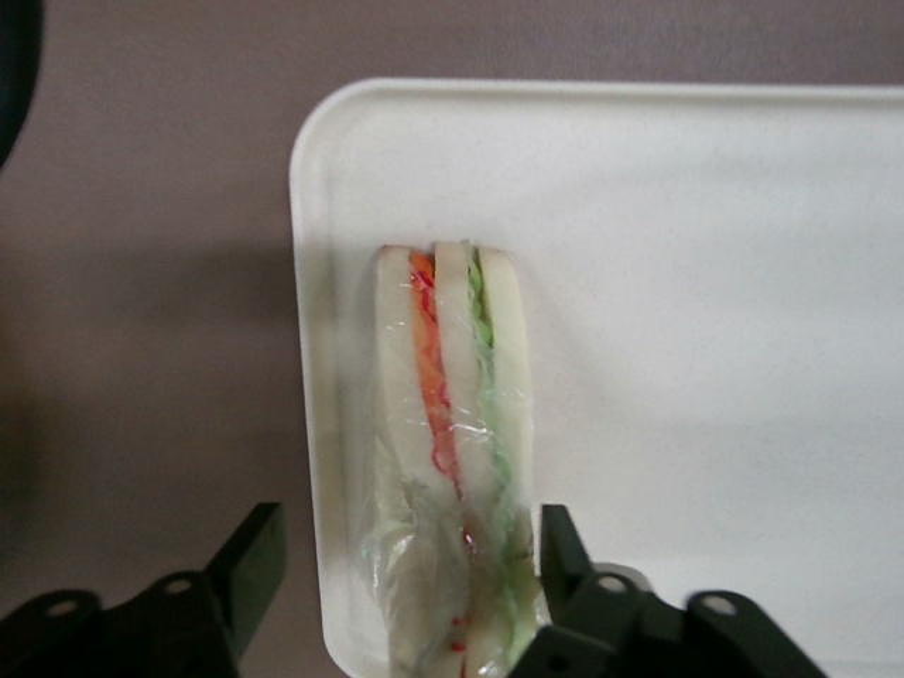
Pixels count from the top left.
Prompt: For the tray @ (706,283), what's the left/right correction for the gripper?
Response: Maybe 4.3 in to the right.

Prompt: how far should the hand go to the side and up or down to be in front of the sandwich @ (452,468)
Response: I'd say 0.4 in to the right and 0.7 in up.

Prompt: What's the approach-axis offset to the tray @ (706,283) from the fingertips?
Response: Around 2.2 in forward.

Prompt: Camera frame question: should the TCP go up or down to point at the tray @ (706,283)?
Response: The gripper should go up.

